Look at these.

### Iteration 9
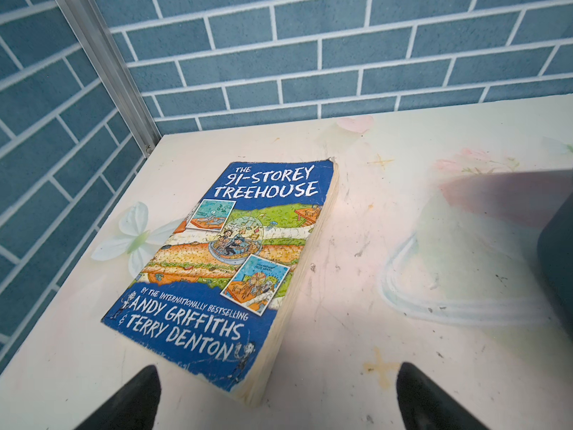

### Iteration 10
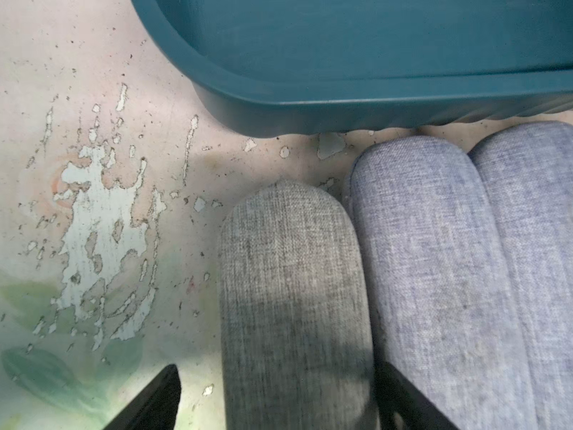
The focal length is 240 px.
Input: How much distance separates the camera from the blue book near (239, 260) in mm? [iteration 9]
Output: 189
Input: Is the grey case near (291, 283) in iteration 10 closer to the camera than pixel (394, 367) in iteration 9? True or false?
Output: true
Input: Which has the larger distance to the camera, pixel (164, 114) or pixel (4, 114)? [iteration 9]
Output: pixel (164, 114)
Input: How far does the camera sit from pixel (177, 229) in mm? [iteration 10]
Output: 145
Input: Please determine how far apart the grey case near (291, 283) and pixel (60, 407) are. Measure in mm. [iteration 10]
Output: 159
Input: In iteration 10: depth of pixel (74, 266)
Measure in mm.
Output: 135
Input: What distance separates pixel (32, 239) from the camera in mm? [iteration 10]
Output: 133
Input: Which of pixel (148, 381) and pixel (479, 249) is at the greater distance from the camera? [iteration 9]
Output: pixel (479, 249)
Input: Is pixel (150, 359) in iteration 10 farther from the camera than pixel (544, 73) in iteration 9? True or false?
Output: false
